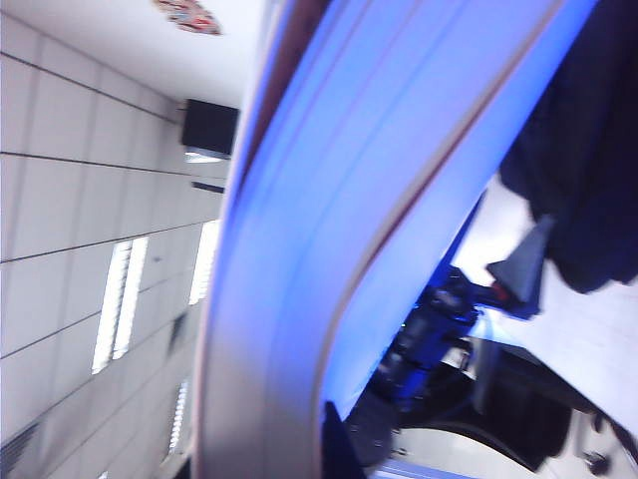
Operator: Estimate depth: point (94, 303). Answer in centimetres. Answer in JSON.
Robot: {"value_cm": 337}
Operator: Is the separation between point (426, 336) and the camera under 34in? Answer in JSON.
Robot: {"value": true}
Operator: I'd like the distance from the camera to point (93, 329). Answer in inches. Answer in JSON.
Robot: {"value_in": 135}
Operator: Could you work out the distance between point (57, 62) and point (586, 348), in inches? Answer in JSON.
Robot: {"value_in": 116}
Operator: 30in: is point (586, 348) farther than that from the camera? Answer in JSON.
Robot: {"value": false}
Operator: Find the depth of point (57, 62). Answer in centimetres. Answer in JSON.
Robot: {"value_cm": 254}
